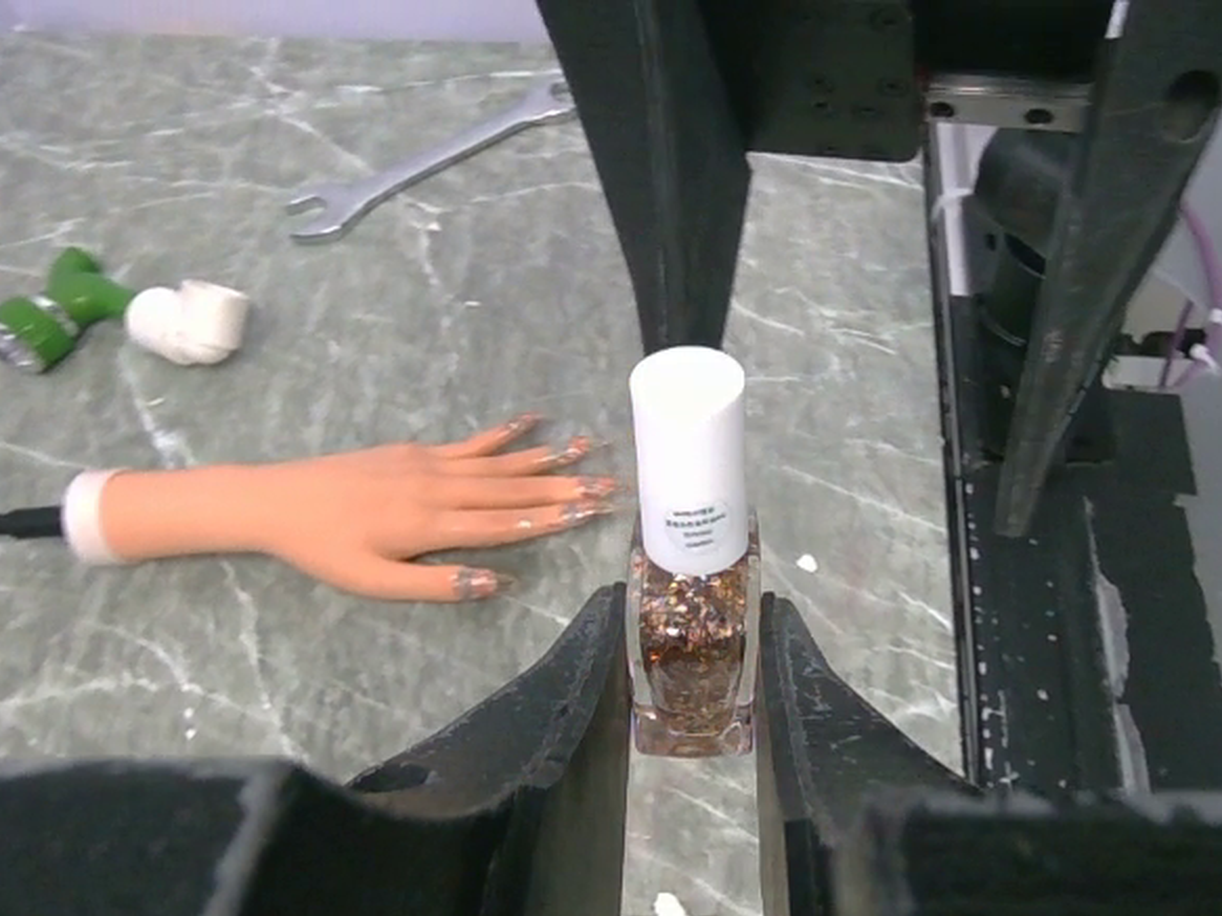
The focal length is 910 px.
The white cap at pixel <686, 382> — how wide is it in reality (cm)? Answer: 1.4cm
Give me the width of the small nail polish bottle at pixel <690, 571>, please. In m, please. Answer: 0.019m
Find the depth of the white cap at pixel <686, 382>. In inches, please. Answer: 4.7in
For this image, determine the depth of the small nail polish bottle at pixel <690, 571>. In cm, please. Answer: 13.2cm
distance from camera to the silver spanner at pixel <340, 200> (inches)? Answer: 23.3in
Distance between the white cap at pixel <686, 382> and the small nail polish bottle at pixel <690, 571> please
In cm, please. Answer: 2.8cm
